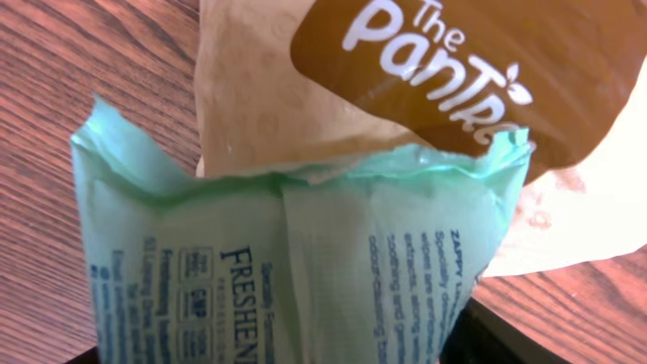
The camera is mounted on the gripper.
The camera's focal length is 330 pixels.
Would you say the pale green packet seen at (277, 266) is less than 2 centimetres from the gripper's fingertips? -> no
